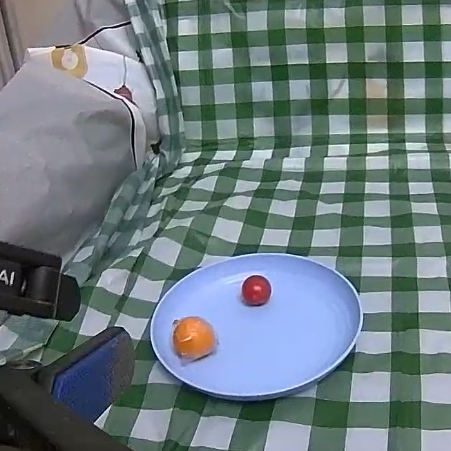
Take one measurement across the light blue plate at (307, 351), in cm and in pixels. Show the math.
Real span ~ 19.7 cm
Opposite edges: (151, 346), (361, 307)
Span in the image = sqrt((361 - 151)**2 + (346 - 307)**2) = 214 px
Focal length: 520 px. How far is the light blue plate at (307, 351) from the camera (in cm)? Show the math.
Depth = focal length * real span / span in the image = 520 * 19.7 / 214 = 47.9 cm
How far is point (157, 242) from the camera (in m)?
0.585
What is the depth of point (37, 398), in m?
0.076
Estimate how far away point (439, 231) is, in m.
0.601
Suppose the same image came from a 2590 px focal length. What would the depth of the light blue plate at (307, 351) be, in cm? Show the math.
Depth = focal length * real span / span in the image = 2590 * 19.7 / 214 = 238.4 cm
